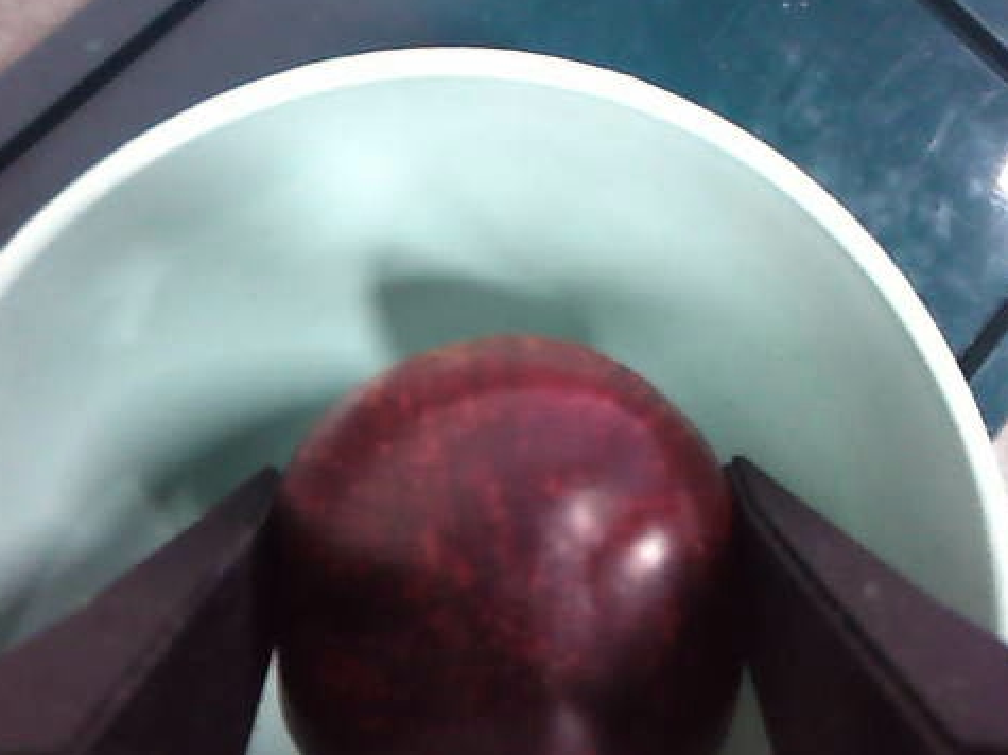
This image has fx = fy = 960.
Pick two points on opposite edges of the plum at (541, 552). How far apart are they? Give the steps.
Actual size ~ 4.9 cm
Edges: (276, 552), (731, 552)
Size in pixels = 731 - 276 = 455 px
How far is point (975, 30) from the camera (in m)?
0.188
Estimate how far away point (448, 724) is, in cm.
8.9
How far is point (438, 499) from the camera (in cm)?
9.4
